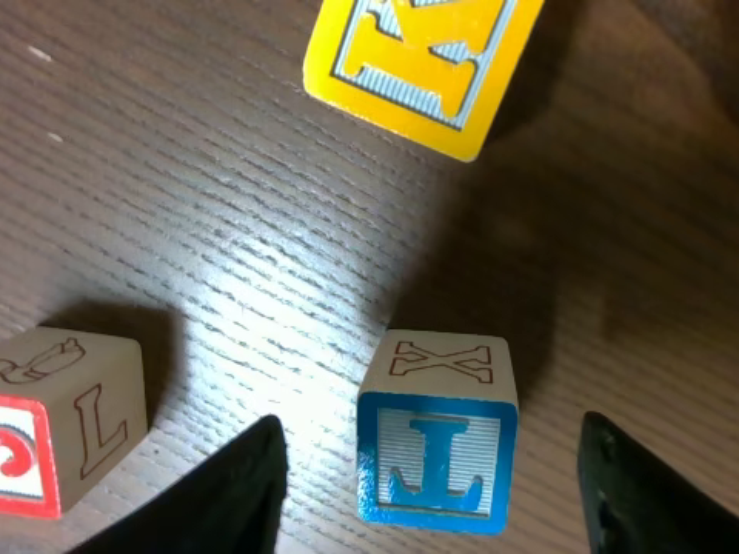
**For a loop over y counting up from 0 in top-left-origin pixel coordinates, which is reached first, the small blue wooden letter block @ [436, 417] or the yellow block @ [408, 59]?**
the yellow block

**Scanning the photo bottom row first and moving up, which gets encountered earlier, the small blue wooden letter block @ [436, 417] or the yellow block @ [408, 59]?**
the small blue wooden letter block

